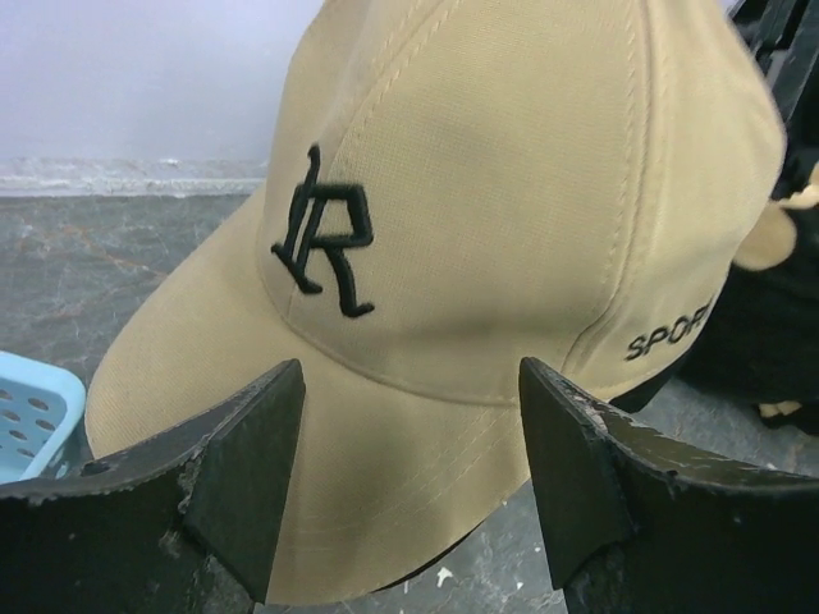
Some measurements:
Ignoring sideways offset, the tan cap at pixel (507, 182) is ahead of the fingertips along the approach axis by two centimetres.
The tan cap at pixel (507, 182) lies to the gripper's right.
